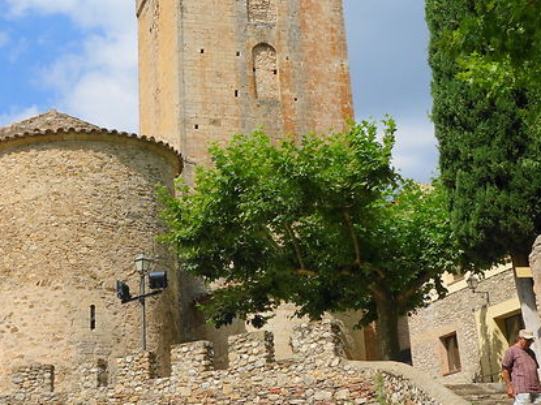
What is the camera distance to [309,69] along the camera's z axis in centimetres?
3279

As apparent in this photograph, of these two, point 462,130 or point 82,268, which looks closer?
point 462,130

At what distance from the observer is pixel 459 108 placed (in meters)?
17.0

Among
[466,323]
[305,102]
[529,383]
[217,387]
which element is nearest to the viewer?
[529,383]

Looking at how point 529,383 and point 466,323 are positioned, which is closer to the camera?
point 529,383

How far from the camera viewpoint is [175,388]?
1614cm

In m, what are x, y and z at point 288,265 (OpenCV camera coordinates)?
(0.36, 1.30, 20.21)

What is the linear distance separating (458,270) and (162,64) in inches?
627

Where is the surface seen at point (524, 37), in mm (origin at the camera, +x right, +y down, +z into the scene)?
(2058, -1353, 7914)

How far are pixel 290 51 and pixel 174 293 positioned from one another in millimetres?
12944

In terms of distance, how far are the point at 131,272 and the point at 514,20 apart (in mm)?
14590

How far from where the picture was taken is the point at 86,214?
2123 cm

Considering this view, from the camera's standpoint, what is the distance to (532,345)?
16.7 meters

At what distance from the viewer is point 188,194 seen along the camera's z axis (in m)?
22.7

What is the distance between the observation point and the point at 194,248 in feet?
66.4

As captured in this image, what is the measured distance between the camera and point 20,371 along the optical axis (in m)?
17.0

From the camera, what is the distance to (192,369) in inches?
635

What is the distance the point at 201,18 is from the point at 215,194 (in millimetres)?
13158

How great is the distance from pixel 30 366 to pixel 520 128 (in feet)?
31.2

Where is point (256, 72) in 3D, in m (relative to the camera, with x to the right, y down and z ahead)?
(-0.50, -4.40, 32.08)

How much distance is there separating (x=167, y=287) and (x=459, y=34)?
1445cm

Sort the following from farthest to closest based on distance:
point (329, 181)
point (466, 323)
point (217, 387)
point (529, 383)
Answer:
point (466, 323) > point (329, 181) > point (217, 387) > point (529, 383)

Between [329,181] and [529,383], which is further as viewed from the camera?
[329,181]
